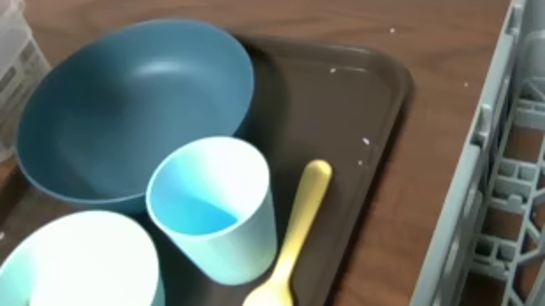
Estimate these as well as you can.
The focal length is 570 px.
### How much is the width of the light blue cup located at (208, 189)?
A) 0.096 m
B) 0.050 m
A

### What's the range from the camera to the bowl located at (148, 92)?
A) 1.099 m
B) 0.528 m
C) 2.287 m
B

